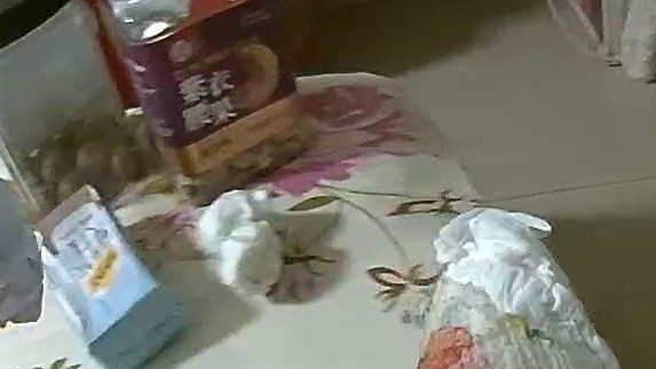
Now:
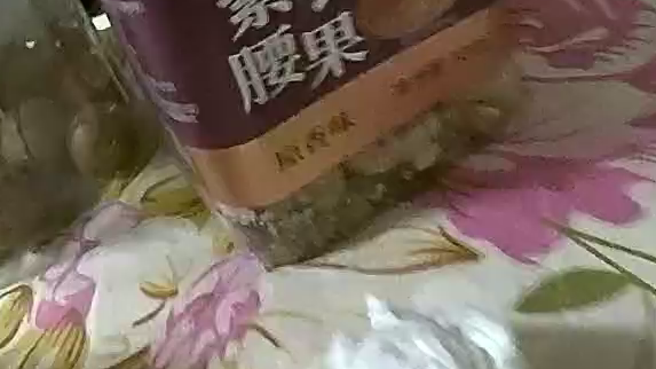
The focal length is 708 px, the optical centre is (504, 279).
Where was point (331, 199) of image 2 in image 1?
[223, 176]
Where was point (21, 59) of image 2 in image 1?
[87, 123]
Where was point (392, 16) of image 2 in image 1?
[245, 99]
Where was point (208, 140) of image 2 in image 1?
[175, 143]
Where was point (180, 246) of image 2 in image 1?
[159, 202]
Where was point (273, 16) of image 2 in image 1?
[199, 97]
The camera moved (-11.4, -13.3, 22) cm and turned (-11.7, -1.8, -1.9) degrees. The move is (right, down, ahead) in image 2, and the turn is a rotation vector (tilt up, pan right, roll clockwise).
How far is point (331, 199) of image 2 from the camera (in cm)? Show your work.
Match in image 1: (223, 176)
Lens distortion: too large to triangulate
Estimated depth ~ 17.7 cm
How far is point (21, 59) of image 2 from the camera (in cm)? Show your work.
Match in image 1: (87, 123)
Lens distortion: too large to triangulate
Estimated depth ~ 19.5 cm
